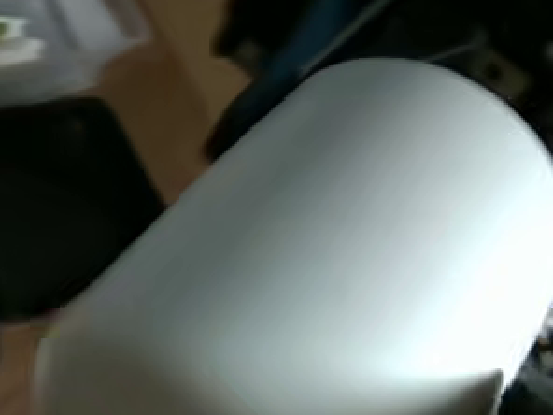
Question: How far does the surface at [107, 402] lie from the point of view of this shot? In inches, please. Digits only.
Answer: 3.1

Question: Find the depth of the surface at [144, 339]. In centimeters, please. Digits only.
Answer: 7.6

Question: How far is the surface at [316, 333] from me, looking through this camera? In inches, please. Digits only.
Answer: 3.2

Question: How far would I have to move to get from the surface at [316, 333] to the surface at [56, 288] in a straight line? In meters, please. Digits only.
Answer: 0.521

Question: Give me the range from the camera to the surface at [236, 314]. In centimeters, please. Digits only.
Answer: 7.8

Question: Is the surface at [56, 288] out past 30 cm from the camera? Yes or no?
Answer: Yes

